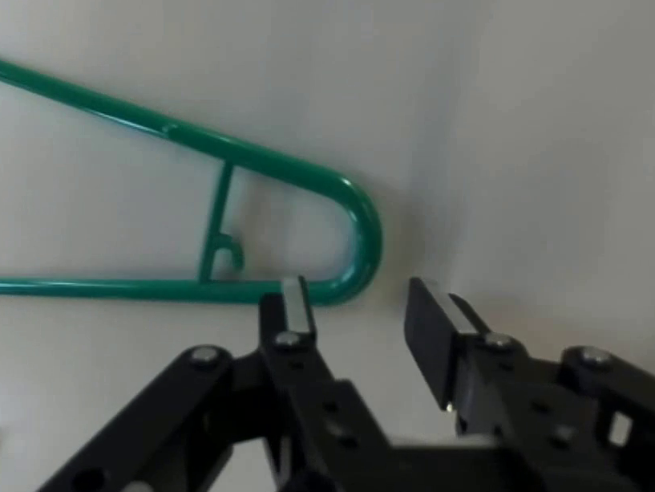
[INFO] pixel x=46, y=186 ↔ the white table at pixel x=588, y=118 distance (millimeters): 217
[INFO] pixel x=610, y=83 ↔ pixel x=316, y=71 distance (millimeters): 83
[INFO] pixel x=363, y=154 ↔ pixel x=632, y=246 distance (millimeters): 78
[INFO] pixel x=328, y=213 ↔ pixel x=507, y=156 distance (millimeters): 58
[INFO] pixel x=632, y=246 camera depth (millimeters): 158
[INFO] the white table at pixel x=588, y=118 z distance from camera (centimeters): 15.8
